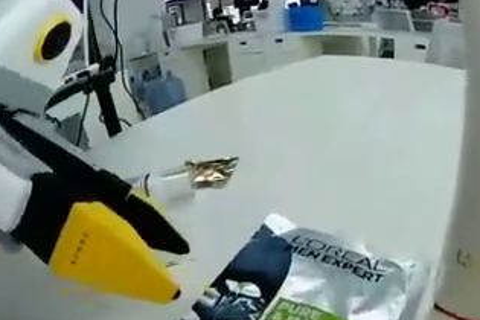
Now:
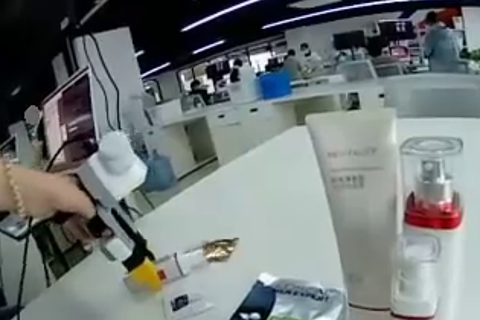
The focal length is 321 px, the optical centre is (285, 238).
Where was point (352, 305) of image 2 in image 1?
[440, 309]
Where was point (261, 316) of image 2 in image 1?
[262, 292]
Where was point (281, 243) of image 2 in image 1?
[304, 174]
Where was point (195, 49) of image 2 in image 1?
out of view
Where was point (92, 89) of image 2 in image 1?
out of view
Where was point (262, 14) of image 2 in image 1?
out of view
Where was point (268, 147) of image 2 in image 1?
[293, 69]
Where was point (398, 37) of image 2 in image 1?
out of view
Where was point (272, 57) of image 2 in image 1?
out of view
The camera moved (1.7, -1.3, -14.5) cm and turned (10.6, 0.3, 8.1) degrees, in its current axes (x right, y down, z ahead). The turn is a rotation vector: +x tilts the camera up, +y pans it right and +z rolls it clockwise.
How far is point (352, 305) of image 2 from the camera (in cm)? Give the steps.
Match in image 1: (440, 309)
Lens distortion: too large to triangulate
Depth ≈ 26.3 cm
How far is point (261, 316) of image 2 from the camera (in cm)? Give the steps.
Match in image 1: (262, 292)
Lens distortion: small
With the camera's turn undone = (262, 292) rotated by (-10.6, -0.3, -8.1) degrees = (272, 359)
Parallax in y = 359 − 316 = 43 px
Pixels from centre = 359 − 238 = 121 px
Depth = (focal length × move down − pixels from centre × move ahead) ÷ parallax = (321 × (-1.3) − 121 × (-14.5)) ÷ 43 = (-417.3 − (-1754.5)) ÷ 43 = 1337.2 ÷ 43 = 31.1 cm
